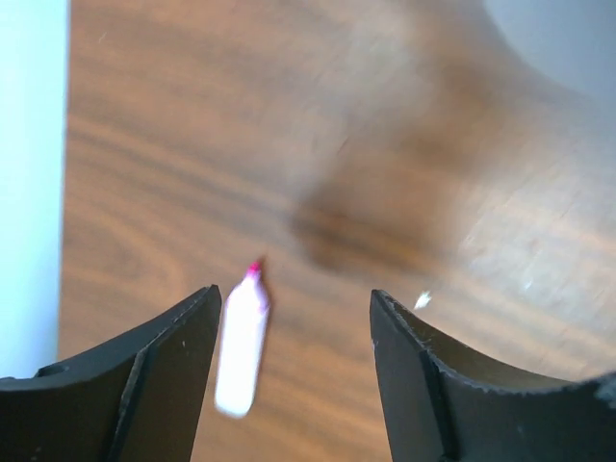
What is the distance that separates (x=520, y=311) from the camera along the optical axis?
0.173m

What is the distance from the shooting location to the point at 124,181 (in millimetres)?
217

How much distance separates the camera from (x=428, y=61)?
0.152 meters

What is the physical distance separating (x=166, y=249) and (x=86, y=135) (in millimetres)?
80

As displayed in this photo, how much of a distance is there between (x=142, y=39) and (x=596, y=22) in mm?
195

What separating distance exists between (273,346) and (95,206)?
13.9 cm

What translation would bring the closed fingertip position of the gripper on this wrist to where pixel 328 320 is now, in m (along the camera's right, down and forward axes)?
(0.016, 0.023, 0.057)

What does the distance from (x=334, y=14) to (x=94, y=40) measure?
12.9 centimetres

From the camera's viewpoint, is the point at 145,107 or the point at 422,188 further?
the point at 145,107

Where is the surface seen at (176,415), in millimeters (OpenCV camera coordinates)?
(-37, 49, 100)

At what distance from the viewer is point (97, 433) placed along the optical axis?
2.50 inches

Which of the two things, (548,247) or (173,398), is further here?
(548,247)

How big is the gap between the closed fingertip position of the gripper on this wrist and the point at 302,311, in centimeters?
6.3

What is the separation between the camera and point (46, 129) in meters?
0.221

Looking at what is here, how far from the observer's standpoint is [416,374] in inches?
3.38

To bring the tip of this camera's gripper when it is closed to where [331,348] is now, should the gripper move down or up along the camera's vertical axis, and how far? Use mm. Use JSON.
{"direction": "down", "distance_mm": 40}

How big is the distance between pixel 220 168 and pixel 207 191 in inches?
0.61

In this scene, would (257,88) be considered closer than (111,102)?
Yes

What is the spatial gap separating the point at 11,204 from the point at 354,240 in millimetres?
216

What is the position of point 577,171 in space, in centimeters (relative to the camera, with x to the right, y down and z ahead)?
(10.5, -2.5, 14.9)

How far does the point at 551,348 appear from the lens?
0.174 metres

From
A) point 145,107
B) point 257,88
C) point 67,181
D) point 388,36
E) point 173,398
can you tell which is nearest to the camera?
point 173,398

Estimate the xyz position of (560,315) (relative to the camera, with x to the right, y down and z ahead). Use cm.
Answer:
(11.2, 3.7, 16.8)

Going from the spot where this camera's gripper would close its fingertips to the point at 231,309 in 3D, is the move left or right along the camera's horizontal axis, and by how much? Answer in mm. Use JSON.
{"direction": "left", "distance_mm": 37}

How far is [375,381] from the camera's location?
209mm

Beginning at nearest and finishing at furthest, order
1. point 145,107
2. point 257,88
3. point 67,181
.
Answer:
point 257,88, point 145,107, point 67,181

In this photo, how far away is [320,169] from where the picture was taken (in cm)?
18.0
